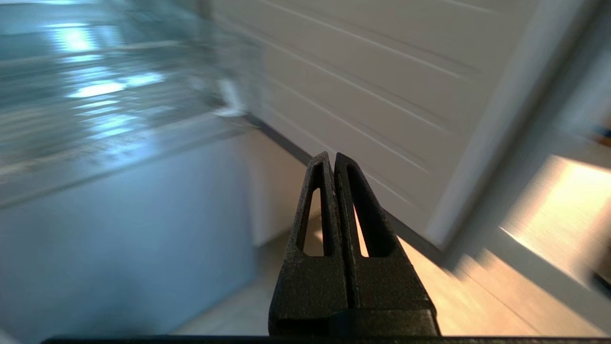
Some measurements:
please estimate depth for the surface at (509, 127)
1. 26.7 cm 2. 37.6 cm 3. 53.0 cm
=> 1
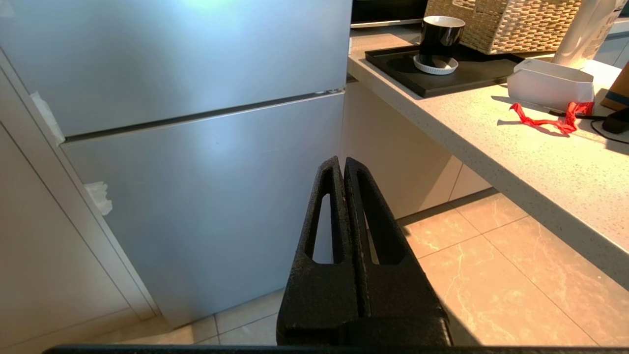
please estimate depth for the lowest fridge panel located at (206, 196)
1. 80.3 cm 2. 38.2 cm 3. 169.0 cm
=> 1
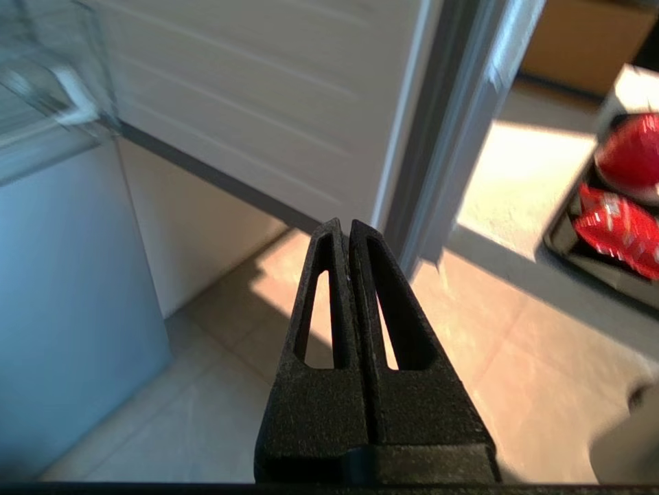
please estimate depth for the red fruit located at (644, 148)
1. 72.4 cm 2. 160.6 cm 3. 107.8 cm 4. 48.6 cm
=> 4
